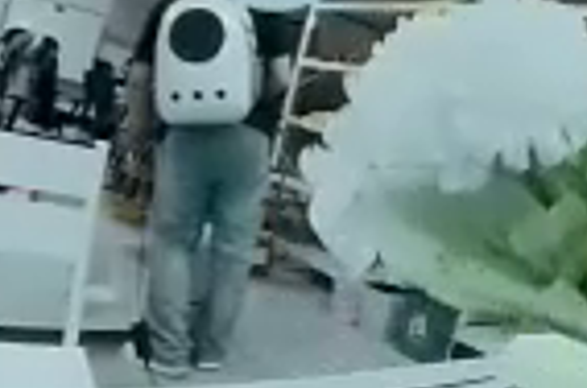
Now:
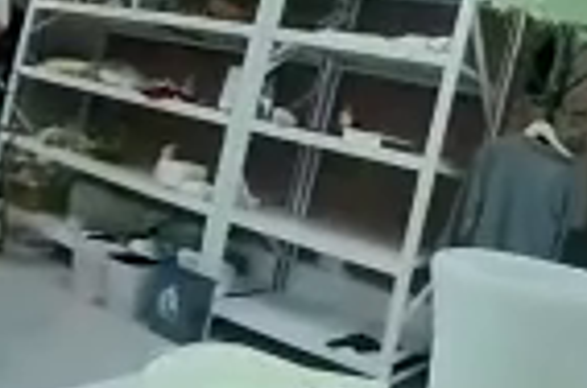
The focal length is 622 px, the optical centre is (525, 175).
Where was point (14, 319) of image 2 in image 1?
[279, 334]
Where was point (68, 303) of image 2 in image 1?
[327, 323]
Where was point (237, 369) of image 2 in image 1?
[554, 349]
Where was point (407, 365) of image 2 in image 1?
out of view
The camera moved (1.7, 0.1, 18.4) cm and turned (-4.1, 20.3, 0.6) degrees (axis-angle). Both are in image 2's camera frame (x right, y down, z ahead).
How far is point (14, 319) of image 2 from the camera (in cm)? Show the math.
Same point in image 1: (279, 334)
Lens distortion: too large to triangulate
Estimated depth ≈ 208.6 cm
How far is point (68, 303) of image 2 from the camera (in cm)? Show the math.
Same point in image 1: (327, 323)
Lens distortion: too large to triangulate
Estimated depth ≈ 244.8 cm
